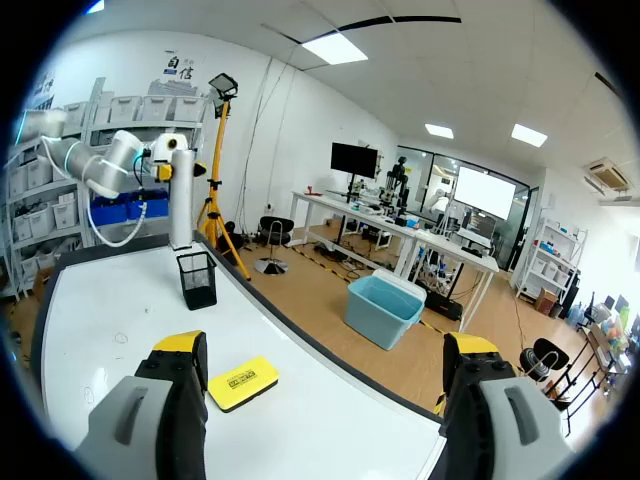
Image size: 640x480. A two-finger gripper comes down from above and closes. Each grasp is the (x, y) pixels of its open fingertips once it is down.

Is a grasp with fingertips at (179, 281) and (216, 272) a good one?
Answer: Yes

